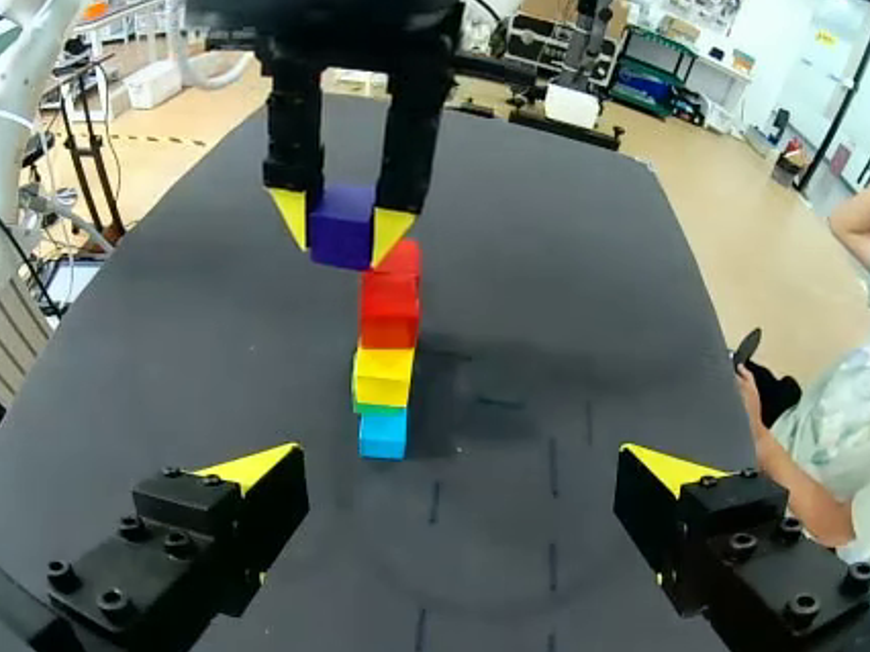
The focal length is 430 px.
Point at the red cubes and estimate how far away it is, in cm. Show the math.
Location: (391, 299)
Edges: (362, 294), (417, 294)
Apparent span = 417 − 362 = 55 px
True span ≈ 2.9 cm
Distance from the camera = focal length × true span / apparent span = 430 × 2.9 / 55 = 22.7 cm
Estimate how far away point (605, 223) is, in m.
0.532
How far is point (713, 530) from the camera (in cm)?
6.0
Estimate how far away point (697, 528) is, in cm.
6.2
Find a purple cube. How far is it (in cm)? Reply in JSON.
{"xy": [342, 225], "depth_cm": 19.3}
